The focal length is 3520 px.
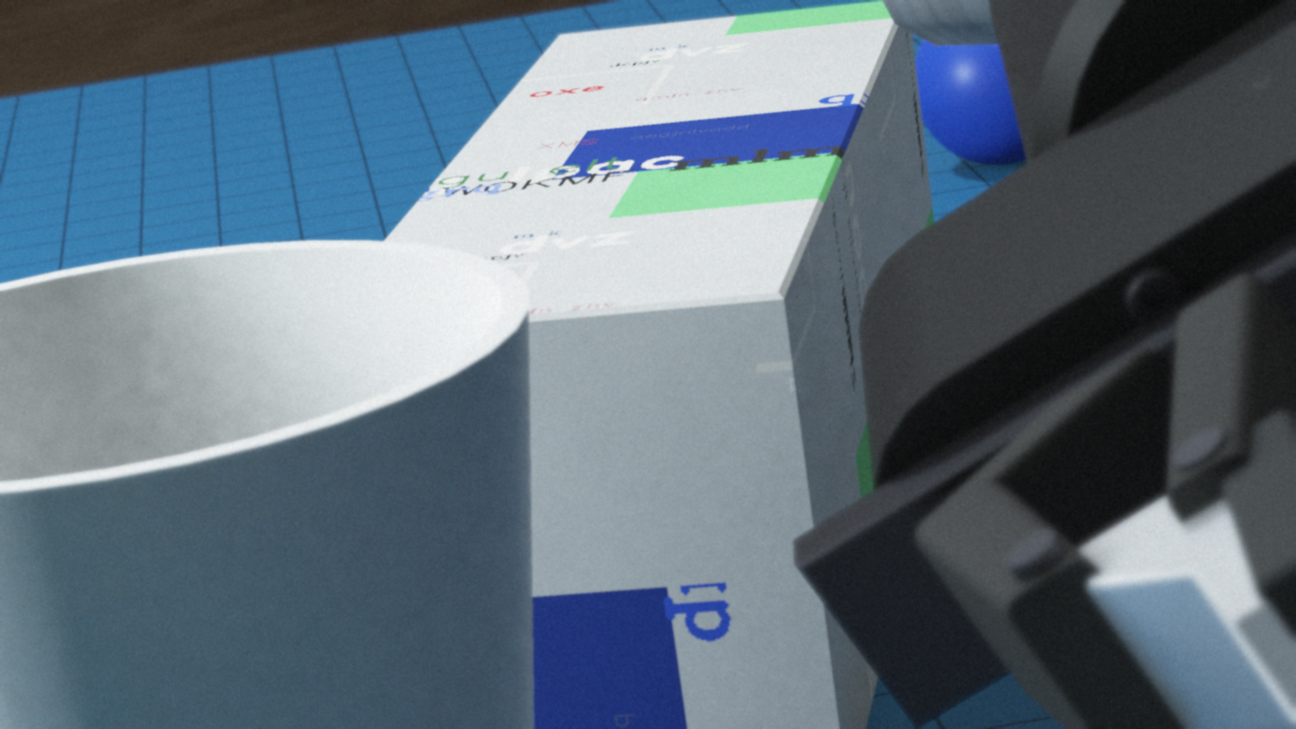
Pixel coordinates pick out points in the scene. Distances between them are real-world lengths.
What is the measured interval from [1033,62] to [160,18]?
277.4 cm

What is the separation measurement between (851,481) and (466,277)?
0.138 meters

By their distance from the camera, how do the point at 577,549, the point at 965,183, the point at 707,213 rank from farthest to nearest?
1. the point at 965,183
2. the point at 707,213
3. the point at 577,549

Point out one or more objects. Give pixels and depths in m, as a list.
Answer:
- box [694,347]: 0.478 m

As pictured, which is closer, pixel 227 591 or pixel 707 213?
pixel 227 591

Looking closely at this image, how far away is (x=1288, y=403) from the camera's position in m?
0.281

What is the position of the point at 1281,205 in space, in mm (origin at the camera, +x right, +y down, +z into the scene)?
(53, -13, 295)

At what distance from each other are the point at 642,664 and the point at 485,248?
69 millimetres

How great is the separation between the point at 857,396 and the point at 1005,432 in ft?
0.802

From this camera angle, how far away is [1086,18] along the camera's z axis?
33.1 cm

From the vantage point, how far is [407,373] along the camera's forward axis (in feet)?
1.357

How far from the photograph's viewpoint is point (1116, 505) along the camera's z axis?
0.965 ft

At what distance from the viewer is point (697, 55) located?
63.9 cm

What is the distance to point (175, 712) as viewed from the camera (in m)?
0.350

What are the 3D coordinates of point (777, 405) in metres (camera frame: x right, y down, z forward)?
(0.018, 0.006, 0.479)

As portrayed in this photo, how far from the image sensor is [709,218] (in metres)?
0.520

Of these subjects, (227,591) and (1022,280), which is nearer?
(1022,280)

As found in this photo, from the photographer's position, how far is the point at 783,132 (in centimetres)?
56.8
